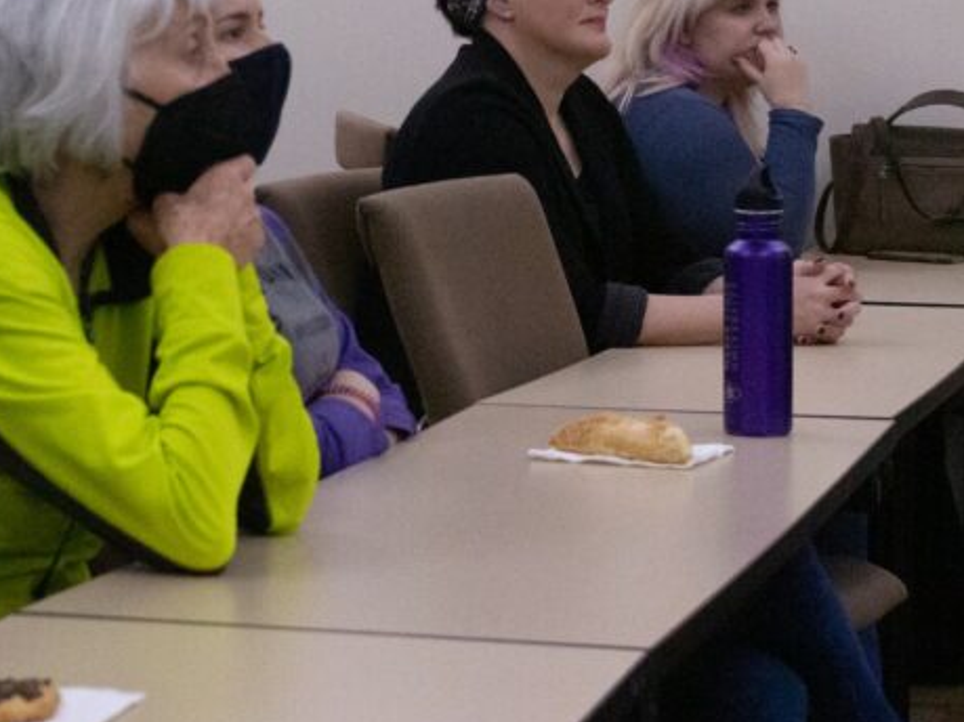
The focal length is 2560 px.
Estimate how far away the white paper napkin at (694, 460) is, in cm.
264.9
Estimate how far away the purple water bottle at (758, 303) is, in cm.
278.9
